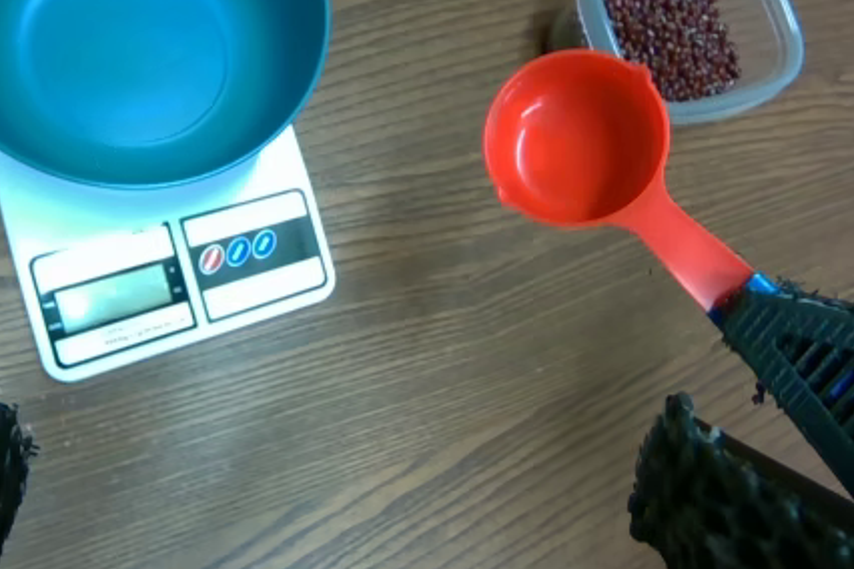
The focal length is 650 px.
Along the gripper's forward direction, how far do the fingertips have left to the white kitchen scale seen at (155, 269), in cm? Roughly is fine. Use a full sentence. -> The forward distance from the fingertips along the tool axis to the white kitchen scale seen at (155, 269) is 21 cm.
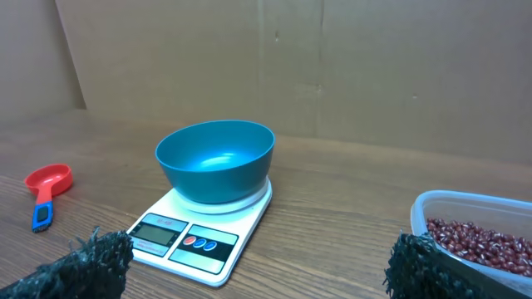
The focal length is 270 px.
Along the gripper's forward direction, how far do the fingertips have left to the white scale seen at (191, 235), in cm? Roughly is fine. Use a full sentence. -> The forward distance from the fingertips along the tool axis to the white scale seen at (191, 235) is 19 cm.
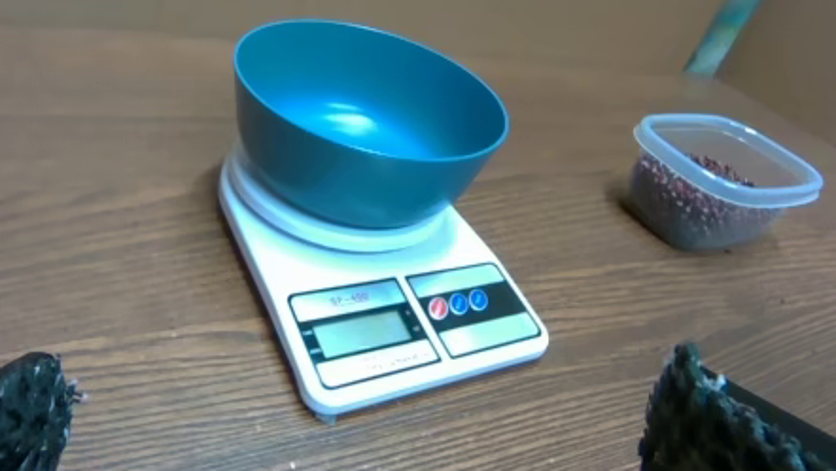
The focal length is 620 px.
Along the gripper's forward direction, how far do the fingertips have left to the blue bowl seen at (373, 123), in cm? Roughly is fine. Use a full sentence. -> The forward distance from the fingertips along the tool axis to the blue bowl seen at (373, 123) is 35 cm.
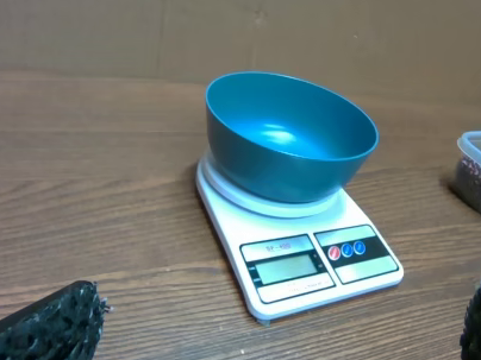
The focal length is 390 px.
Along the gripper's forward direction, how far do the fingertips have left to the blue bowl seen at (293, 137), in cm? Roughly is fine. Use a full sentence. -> The forward distance from the fingertips along the tool axis to the blue bowl seen at (293, 137) is 35 cm.
